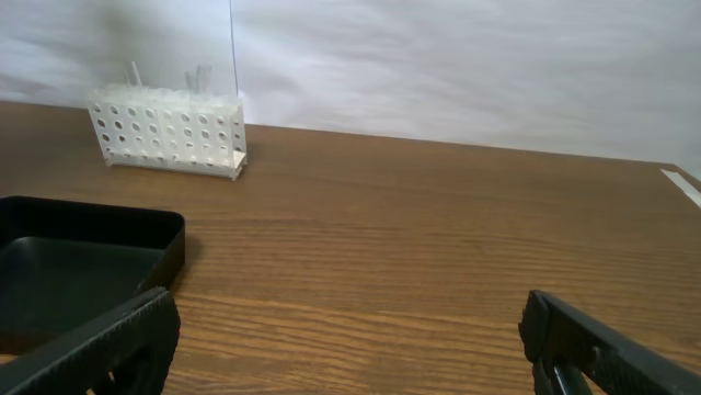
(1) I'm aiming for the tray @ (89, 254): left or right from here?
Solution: left
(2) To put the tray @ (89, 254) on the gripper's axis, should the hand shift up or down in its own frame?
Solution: down
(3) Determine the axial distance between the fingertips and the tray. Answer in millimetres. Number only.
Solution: 193
